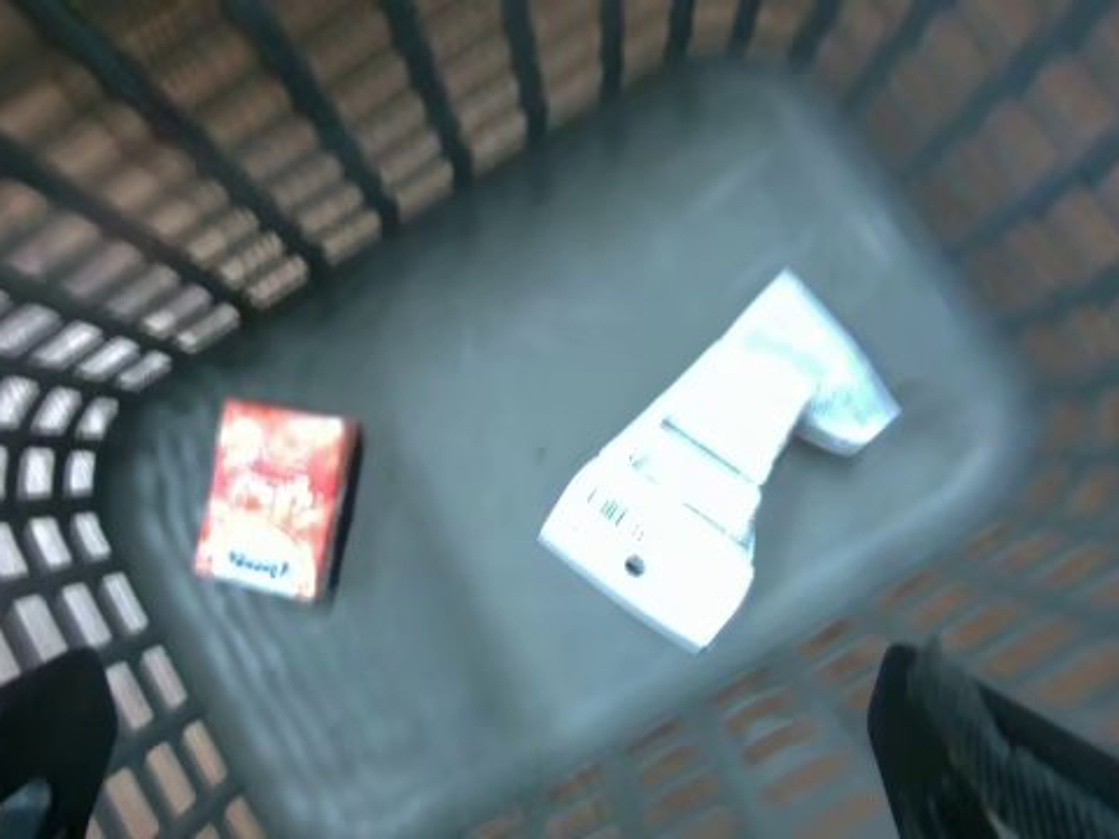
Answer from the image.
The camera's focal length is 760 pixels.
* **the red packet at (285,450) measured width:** 5.7cm
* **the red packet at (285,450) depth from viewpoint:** 31.1cm
